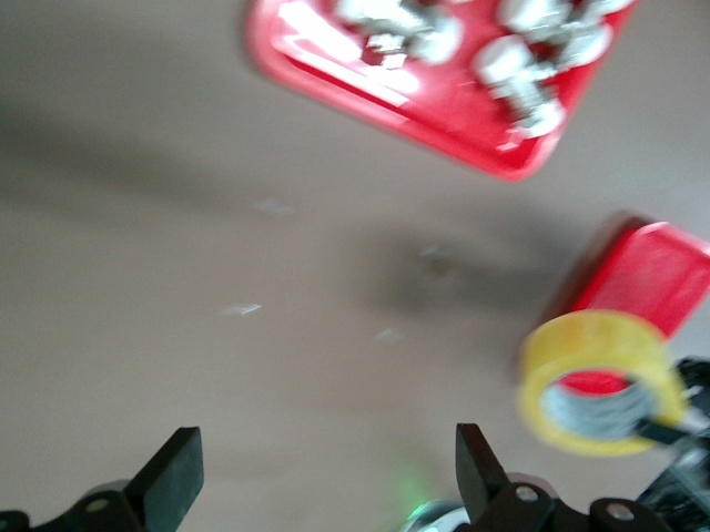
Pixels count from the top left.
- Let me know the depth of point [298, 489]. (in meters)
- ~0.693 meters
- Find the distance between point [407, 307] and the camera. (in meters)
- ~0.575 meters
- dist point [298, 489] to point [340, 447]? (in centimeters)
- ~10.4 centimeters
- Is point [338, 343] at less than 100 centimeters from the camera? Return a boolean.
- true
